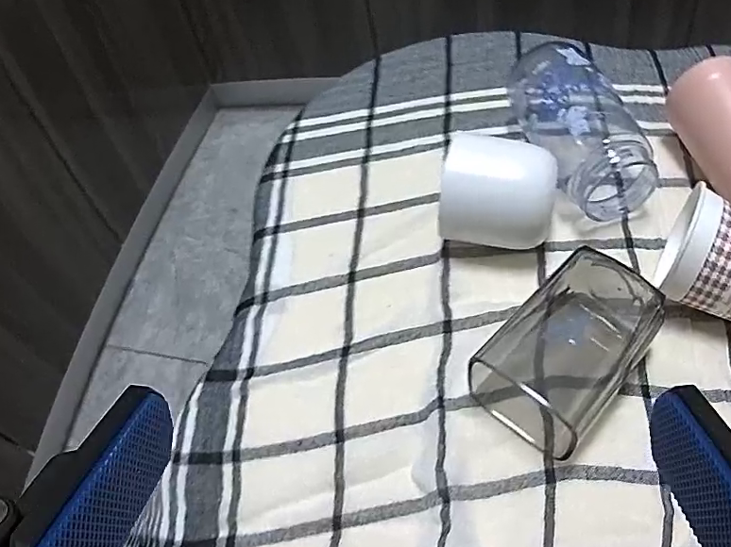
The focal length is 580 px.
Operator: Suppose the small white cup near 499,184 is rotated so it points at the pink plastic cup near 724,120. Does it then point right or left in the camera's view?
Robot: right
Operator: To guard the brown-and-white gingham paper cup near 724,264 against a sideways collision with the small white cup near 499,184, on which side of the brown-and-white gingham paper cup near 724,264 should a bumper go, left or right?
Robot: left
Operator: If the hand sits mid-frame, which side of it, left or right, has less room to spare because of the brown-and-white gingham paper cup near 724,264?
Robot: right
